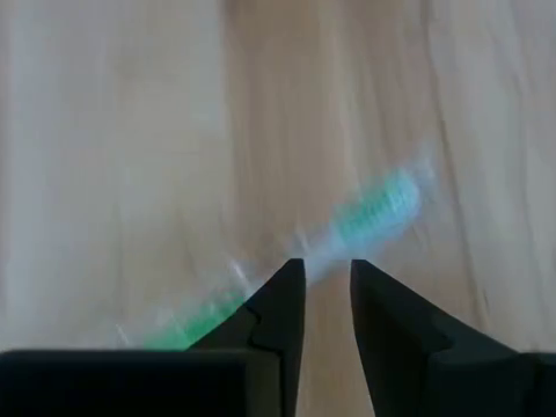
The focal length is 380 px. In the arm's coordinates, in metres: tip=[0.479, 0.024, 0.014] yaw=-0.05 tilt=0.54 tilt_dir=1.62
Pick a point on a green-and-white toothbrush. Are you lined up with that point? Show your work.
Green-and-white toothbrush: at (367, 211)
Going straight down, the gripper lands at: (326, 274)
Offset right in the image ≈ 0.014 m
Offset up in the image ≈ 0.022 m
Image right, in the arm's axes = (cos(yaw), sin(yaw)) = (cos(-0.05), sin(-0.05)) = (0.999, -0.050)
Image up, in the arm's axes = (-sin(yaw), cos(yaw)) = (0.050, 0.999)
Move = offset right · image right + offset up · image up = 0.014 · (0.999, -0.050) + 0.022 · (0.050, 0.999) = (0.015, 0.021) m
Goal = tip + move = (0.479, 0.024) + (0.015, 0.021) = (0.494, 0.045) m
Length of the move = √(0.015² + 0.021²) = 0.026 m
Lined up (within 0.02 m)? 0.026 ≥ 0.02, so no
